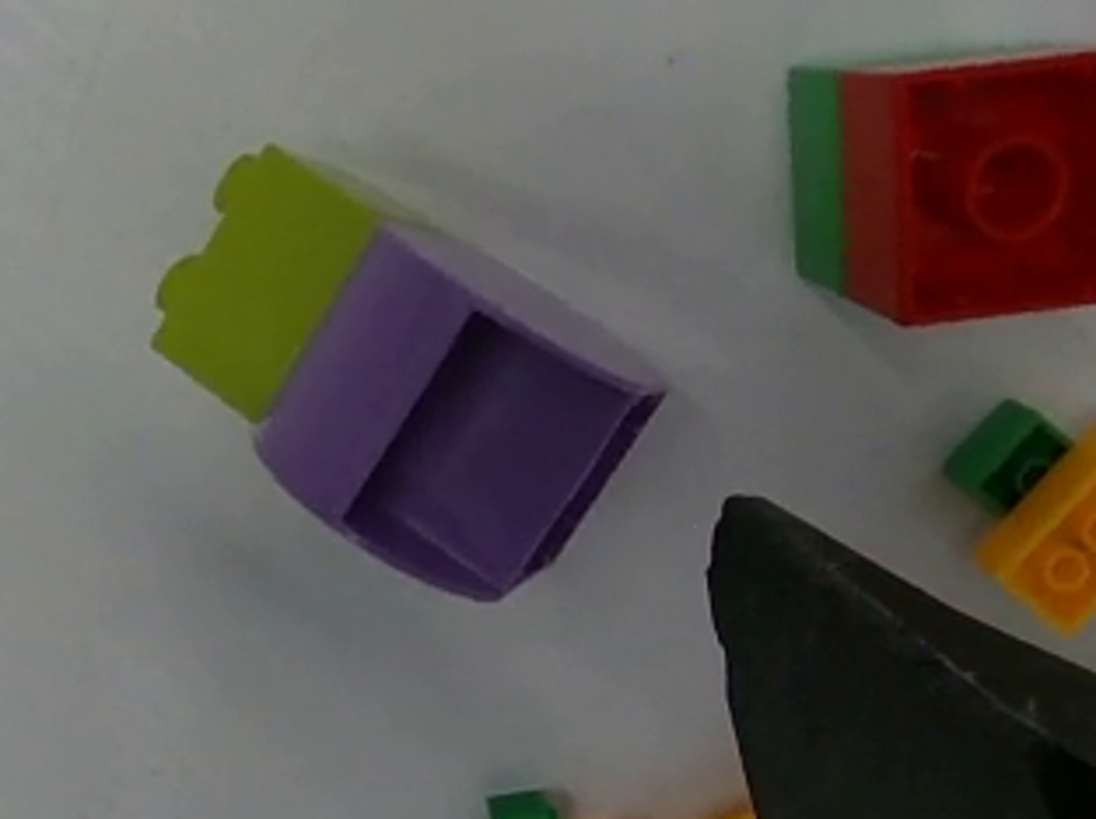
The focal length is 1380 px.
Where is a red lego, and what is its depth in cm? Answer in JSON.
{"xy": [999, 169], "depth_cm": 17.4}
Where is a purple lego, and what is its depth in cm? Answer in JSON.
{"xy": [453, 421], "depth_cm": 16.2}
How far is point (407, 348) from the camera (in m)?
0.16
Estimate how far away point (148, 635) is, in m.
0.22
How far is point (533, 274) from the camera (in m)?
0.21
